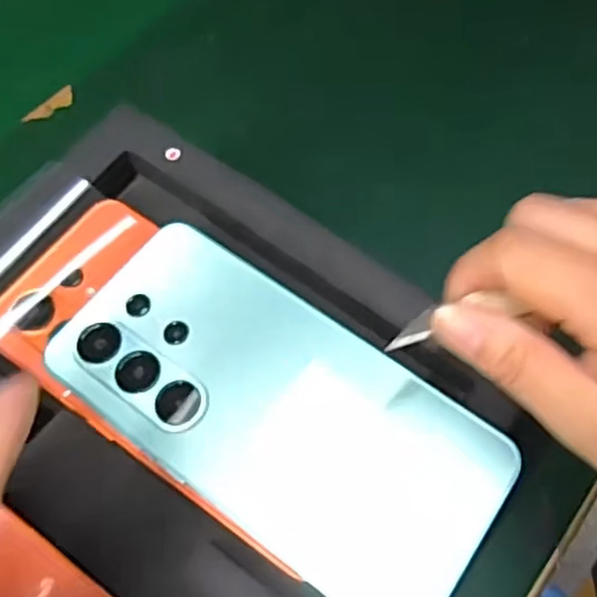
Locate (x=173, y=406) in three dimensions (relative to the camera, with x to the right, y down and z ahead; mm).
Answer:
(-44, 39, 255)

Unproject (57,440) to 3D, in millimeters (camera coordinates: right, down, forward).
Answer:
(-92, 54, 279)

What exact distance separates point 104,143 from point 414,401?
6.95 inches

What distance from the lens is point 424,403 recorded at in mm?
246

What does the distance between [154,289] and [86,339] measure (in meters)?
0.030

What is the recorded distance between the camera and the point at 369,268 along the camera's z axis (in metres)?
0.284

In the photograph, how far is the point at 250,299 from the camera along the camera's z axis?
26.8cm

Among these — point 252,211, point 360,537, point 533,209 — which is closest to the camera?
point 533,209

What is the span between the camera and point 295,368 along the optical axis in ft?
0.844

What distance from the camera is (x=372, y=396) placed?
250 millimetres

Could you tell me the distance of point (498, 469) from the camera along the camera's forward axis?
0.232m

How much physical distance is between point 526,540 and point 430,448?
0.123 metres

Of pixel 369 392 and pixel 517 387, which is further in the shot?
pixel 369 392

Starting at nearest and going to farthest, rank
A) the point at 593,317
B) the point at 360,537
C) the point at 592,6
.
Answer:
1. the point at 593,317
2. the point at 360,537
3. the point at 592,6

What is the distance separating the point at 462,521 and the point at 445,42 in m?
0.404

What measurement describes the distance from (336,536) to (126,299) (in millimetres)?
120

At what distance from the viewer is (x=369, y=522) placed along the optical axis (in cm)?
23.5

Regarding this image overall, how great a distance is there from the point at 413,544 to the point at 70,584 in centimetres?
12.2

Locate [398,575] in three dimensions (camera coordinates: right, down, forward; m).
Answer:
(0.034, 0.092, 0.226)

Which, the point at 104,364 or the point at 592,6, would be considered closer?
the point at 104,364

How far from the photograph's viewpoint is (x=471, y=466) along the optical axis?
23.5 centimetres

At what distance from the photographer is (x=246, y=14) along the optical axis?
0.496 metres

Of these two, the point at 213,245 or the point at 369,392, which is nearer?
the point at 369,392
